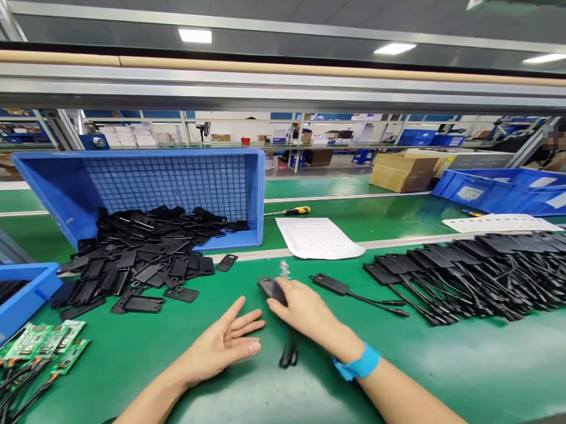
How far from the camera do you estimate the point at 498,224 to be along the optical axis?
0.902 m

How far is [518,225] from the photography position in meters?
0.887

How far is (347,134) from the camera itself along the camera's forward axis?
532.5 centimetres

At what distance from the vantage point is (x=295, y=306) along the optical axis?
1.015 feet

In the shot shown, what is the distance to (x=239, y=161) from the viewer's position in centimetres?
58.7

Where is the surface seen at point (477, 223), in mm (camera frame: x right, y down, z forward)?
(713, 63, 882)

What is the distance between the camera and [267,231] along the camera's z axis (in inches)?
26.80

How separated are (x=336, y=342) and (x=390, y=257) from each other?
0.357 meters

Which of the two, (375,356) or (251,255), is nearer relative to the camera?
(375,356)

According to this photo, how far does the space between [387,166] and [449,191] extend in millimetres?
336

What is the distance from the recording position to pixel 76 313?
0.313 meters

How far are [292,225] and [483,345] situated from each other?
0.523 m

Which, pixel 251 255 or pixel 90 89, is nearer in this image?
pixel 90 89

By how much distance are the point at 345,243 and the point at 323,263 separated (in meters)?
0.138

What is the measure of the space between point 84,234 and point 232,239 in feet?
1.262

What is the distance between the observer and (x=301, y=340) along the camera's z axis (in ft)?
1.097

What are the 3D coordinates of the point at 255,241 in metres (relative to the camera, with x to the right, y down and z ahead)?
(-0.085, 0.116, 0.583)

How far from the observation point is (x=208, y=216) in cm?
65.1

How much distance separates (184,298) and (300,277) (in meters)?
0.264

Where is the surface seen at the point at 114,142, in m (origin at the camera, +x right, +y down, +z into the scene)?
(-2.645, -1.461, 2.812)
